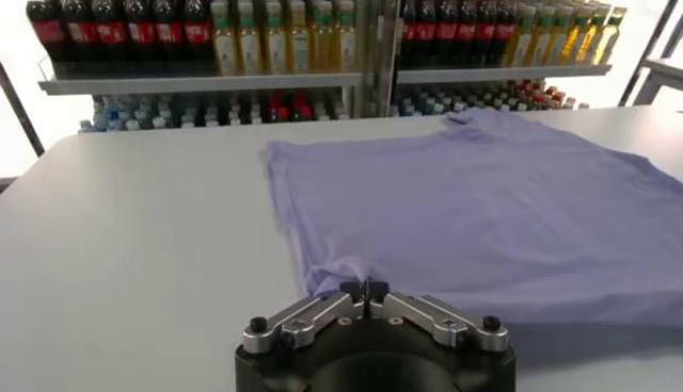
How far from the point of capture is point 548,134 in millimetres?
578

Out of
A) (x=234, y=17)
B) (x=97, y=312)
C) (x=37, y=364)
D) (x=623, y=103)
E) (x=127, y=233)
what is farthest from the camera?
(x=623, y=103)

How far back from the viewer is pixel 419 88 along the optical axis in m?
1.386

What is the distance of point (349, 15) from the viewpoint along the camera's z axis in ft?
3.391

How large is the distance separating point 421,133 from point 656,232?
0.339m

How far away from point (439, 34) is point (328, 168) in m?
0.870

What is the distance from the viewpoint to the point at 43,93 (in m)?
1.484

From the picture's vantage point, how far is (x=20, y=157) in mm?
1640

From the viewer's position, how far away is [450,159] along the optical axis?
0.520 m

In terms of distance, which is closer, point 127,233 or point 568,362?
point 568,362

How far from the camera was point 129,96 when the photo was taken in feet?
4.020

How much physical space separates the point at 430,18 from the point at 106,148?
3.215 ft

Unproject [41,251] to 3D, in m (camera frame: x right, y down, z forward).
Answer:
(-0.297, 0.049, 0.345)

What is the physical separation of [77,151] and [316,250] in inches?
15.89

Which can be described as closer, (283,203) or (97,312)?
(97,312)

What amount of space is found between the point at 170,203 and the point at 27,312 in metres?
0.165

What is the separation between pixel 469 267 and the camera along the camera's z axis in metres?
0.336

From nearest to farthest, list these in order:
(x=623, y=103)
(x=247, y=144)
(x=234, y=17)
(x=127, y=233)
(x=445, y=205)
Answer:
(x=127, y=233) → (x=445, y=205) → (x=247, y=144) → (x=234, y=17) → (x=623, y=103)

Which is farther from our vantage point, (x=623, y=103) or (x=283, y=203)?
(x=623, y=103)

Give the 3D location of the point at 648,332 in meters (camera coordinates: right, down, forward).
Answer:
(0.265, 0.113, 0.301)

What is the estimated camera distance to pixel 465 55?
1.189 meters

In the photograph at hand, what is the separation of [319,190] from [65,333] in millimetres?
283

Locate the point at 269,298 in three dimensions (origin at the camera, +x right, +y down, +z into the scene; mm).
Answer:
(-64, 87, 314)
